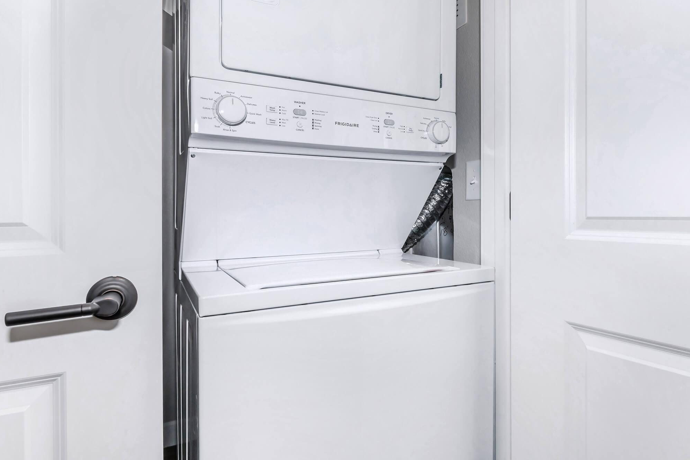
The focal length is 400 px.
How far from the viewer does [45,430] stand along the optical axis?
0.64 metres

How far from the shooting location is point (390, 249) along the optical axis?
140 centimetres

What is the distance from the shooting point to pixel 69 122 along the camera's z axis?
651 millimetres

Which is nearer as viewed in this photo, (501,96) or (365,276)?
(365,276)

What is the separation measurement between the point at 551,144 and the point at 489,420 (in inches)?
32.0

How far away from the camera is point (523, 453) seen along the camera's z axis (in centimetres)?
110

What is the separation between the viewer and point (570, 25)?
1.00m

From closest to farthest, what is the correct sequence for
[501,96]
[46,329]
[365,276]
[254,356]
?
1. [46,329]
2. [254,356]
3. [365,276]
4. [501,96]

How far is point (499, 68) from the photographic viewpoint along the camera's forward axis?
1.18 m

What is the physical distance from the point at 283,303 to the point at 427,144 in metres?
0.65

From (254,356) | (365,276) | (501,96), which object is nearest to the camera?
(254,356)

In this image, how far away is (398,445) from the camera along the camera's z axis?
981 millimetres

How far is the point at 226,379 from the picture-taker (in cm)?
80

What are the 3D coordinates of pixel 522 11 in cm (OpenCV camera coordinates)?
(50, -61, 112)

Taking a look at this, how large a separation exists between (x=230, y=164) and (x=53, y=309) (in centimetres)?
53

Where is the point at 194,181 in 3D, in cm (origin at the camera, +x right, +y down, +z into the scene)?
(-38, -12, 102)

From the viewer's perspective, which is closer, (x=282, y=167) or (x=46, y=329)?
(x=46, y=329)

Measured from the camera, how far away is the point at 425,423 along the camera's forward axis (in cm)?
102

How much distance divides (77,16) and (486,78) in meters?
1.04

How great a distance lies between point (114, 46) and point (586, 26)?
3.38 feet

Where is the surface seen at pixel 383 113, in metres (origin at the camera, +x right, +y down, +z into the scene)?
(0.11, -0.32, 1.12)

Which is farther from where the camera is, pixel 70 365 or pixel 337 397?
pixel 337 397

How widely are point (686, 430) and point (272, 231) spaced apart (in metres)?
1.08
